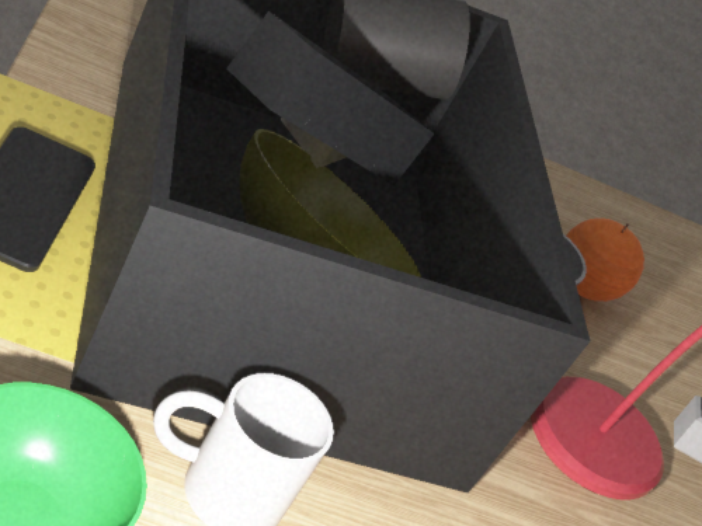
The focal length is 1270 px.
Q: how far away is the spot at pixel [447, 275] from the camera in this shot
(in centimeters) No need to be exact.
A: 106cm
Q: What's the distance from my viewpoint to the spot at pixel [160, 368] in centimeters? No need to be exact.
A: 83cm
Q: Quick one: depth of the bowl at [35, 477] in centimeters? No need to be exact.
A: 77cm
Q: is the mug at [239, 469] further away than 40cm from cam
A: yes
Q: In terms of depth, which comes first from the camera: the spot at pixel [169, 446] or the spot at pixel [257, 215]?
A: the spot at pixel [169, 446]
Q: Along the viewing direction, how far away is the block at [327, 100] in centimeters? No need to be exact.
A: 90cm
Q: what depth is the spot at pixel [285, 432] at
(in centimeters) No need to be exact.
A: 84cm
Q: the depth at the spot at pixel [204, 34] in centimeters? No need to be exact.
A: 111cm
